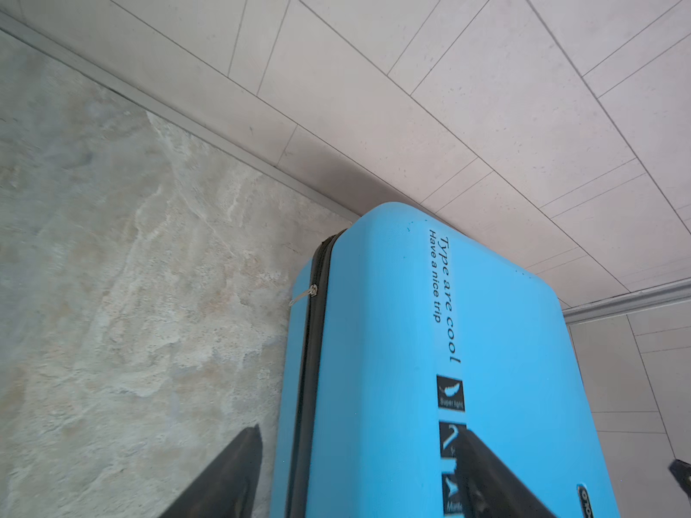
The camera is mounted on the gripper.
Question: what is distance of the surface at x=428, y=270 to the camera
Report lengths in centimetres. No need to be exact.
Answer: 23 cm.

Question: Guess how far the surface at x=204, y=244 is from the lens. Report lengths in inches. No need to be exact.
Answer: 14 in.

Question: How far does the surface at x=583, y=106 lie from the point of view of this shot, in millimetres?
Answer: 340 mm.

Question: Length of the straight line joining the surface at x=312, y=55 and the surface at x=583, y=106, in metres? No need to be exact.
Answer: 0.33 m.

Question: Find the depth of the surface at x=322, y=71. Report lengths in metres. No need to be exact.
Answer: 0.36 m.

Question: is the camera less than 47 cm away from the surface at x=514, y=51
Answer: Yes.

